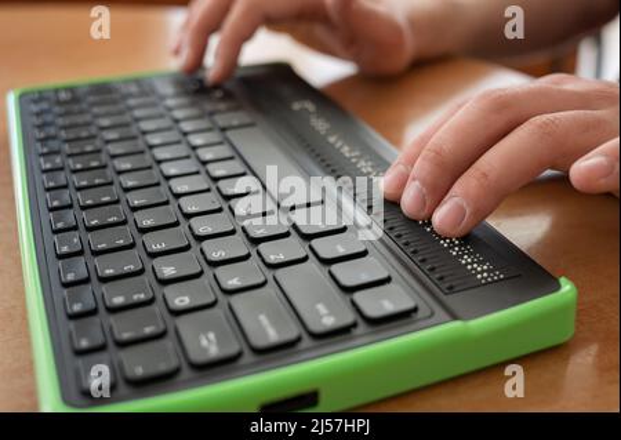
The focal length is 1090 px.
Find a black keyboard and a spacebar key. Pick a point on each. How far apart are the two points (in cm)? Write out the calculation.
Black keyboard: at (220, 248), depth ≈ 33.4 cm
Spacebar key: at (276, 159), depth ≈ 40.0 cm
Difference across the image ≈ 3.5 cm
Depth difference = 40.0 - 33.4 = 6.6 cm
Total distance = √(difference across the image² + depth difference²) = √(3.5² + 6.6²) = 7.5 cm
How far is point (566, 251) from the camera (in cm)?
36.0
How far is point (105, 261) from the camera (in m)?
0.331
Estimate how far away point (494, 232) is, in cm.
34.3
